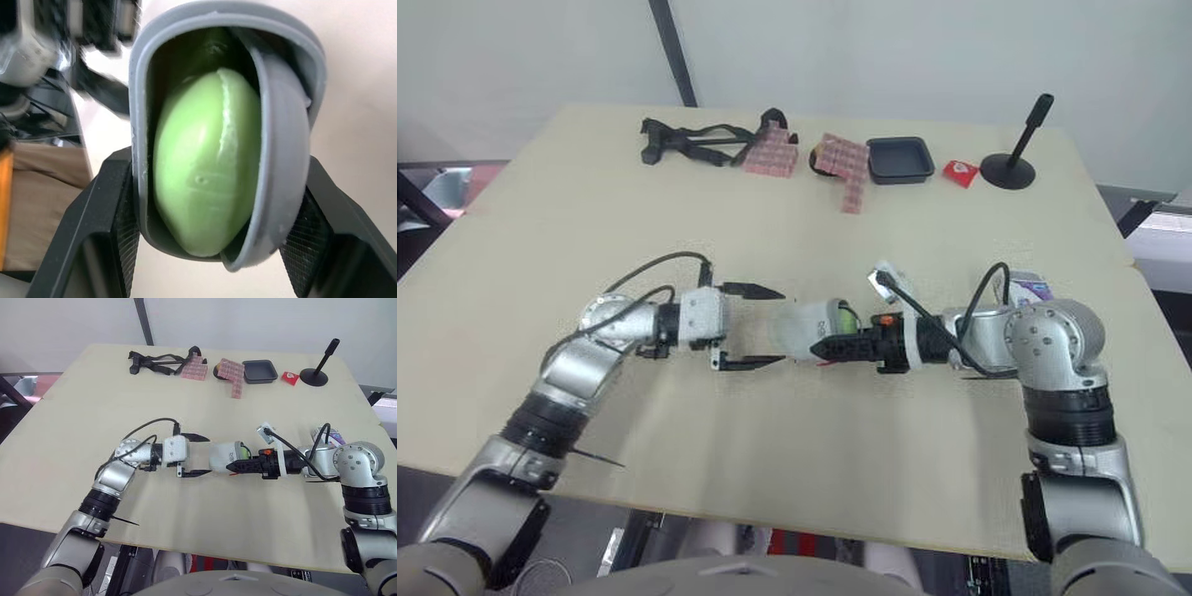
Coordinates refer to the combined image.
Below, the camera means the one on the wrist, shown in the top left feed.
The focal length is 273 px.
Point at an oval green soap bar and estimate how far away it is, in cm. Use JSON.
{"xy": [205, 162], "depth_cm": 5.5}
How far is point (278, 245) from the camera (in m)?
0.06
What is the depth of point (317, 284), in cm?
6.1
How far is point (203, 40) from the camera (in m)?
0.06
